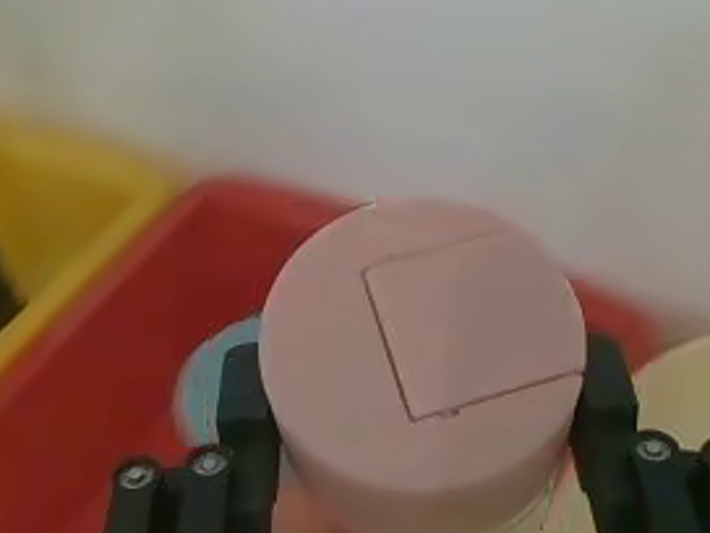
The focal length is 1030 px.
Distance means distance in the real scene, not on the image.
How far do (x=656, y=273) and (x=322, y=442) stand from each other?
206 millimetres

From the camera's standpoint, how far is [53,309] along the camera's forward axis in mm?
303

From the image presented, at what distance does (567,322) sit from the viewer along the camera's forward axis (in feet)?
0.502

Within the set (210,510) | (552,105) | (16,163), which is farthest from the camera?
(16,163)

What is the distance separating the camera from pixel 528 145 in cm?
32.3

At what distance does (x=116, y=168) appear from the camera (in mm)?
346

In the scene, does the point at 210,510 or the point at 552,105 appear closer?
the point at 210,510

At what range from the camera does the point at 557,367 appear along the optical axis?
0.494ft

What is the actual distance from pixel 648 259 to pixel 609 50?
75 mm

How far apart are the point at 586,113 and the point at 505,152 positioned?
0.117 ft

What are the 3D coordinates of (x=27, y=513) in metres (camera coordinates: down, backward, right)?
(0.071, -0.310, -0.095)

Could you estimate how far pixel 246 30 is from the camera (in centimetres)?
36.5

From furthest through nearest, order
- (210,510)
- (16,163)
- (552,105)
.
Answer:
1. (16,163)
2. (552,105)
3. (210,510)

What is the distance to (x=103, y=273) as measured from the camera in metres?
0.312

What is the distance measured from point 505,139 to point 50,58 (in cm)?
22.8

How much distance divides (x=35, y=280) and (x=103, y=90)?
93 millimetres

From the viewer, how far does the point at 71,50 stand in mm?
438

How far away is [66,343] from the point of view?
30.0cm

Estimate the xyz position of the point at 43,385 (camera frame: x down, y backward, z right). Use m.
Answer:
(0.033, -0.298, -0.088)

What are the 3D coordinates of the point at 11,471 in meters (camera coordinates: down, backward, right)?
(0.057, -0.299, -0.097)

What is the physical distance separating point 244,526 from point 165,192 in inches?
7.65

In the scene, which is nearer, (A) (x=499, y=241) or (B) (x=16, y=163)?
(A) (x=499, y=241)
